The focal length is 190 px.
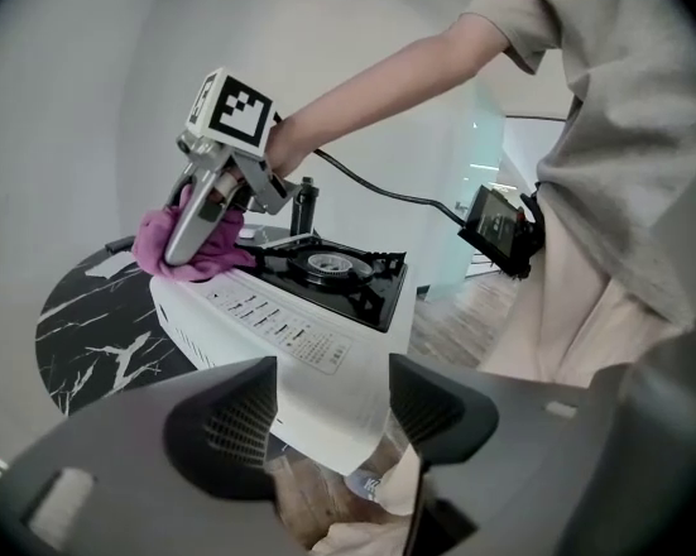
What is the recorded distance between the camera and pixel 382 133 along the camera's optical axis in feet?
3.339

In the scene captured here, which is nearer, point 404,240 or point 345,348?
point 345,348

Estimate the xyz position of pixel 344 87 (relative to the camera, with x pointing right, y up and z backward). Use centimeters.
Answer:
(-0.1, 20.0, -14.6)

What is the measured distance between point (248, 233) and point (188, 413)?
2.088 feet

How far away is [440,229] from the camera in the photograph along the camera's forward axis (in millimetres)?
1737

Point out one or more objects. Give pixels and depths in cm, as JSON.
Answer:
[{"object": "white panel", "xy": [267, 319], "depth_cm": 14.5}, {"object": "burner grate", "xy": [329, 268], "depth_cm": 28.5}]

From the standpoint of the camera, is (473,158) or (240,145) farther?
(473,158)

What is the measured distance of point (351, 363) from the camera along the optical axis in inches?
4.94

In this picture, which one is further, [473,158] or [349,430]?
[473,158]

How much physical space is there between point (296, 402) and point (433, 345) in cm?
160.4

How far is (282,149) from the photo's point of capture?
7.01 inches

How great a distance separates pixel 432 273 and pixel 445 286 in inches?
15.78

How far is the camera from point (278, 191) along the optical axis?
8.60 inches

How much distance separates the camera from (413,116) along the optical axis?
1.052 metres

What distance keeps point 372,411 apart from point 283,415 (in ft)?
0.188

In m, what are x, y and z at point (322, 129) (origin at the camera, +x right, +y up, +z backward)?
(-0.026, 0.161, -0.171)

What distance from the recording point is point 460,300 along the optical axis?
225.7cm

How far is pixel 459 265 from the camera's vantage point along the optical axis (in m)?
2.230
